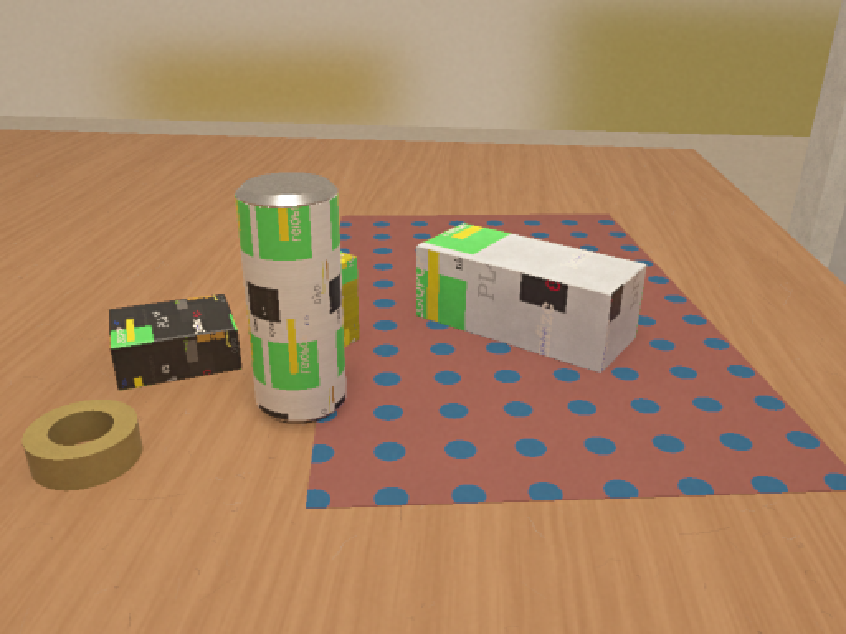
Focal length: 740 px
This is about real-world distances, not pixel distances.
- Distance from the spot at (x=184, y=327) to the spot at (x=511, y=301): 213mm
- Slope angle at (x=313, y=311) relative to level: 90 deg
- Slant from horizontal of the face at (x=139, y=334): 1 deg
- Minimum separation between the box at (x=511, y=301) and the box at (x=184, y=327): 134mm
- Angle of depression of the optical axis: 26 deg
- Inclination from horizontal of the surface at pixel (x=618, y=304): 90 deg
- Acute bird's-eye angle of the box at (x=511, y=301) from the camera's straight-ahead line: 55 deg
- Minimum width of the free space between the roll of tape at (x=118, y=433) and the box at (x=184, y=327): 40mm
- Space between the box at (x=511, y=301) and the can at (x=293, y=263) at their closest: 111mm
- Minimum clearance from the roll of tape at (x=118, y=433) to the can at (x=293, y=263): 65mm
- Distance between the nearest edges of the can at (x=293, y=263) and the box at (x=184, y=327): 33mm
